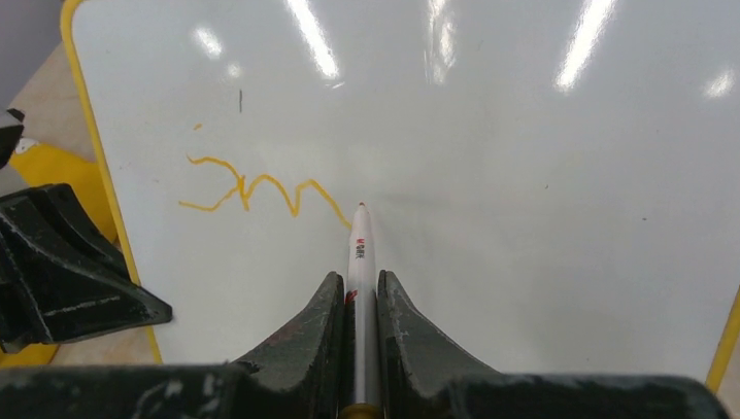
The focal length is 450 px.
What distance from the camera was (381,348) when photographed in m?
0.11

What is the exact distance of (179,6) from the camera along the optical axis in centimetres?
21.8

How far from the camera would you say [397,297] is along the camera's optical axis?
0.381 feet

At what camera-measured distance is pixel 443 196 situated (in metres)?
0.22

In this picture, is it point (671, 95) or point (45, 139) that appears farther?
point (45, 139)

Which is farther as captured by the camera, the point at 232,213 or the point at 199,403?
the point at 232,213

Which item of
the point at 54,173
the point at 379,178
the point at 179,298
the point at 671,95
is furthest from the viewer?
the point at 54,173

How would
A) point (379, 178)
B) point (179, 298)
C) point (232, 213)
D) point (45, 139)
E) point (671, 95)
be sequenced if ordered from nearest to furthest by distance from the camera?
point (671, 95) → point (379, 178) → point (232, 213) → point (179, 298) → point (45, 139)

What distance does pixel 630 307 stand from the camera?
8.38 inches

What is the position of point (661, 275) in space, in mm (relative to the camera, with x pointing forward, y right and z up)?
(204, 136, -31)

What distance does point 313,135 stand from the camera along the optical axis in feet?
0.73

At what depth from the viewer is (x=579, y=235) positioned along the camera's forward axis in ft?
0.68

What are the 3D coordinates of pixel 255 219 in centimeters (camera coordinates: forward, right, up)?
(25.4, -6.5, -0.6)

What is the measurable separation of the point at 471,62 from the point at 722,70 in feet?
0.31

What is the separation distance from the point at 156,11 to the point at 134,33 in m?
0.02

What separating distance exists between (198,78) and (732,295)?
0.28 meters

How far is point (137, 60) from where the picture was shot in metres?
0.23

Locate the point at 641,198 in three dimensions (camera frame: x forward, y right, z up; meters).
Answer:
(0.193, 0.119, 0.005)

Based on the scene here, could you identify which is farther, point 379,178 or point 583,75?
point 379,178

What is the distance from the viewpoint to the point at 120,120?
0.831ft

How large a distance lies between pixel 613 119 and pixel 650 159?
0.078 feet

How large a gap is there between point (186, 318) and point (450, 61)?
0.24 meters

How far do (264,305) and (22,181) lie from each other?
19.9 centimetres
